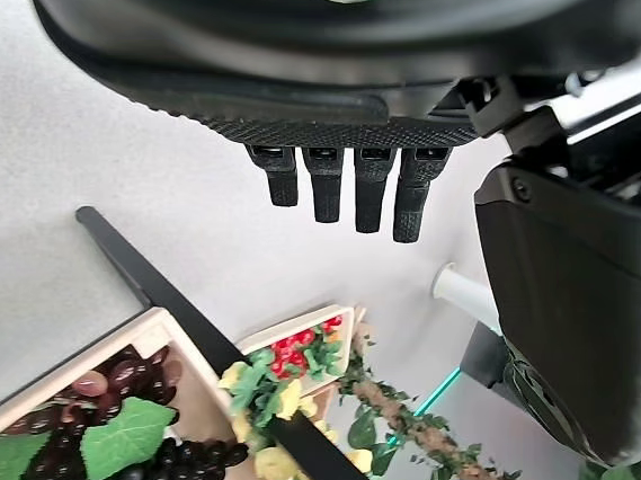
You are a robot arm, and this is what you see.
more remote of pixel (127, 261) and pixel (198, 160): pixel (198, 160)
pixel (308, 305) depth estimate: 110 centimeters
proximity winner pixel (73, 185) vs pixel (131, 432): pixel (131, 432)
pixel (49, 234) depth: 57 centimeters
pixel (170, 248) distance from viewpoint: 72 centimeters
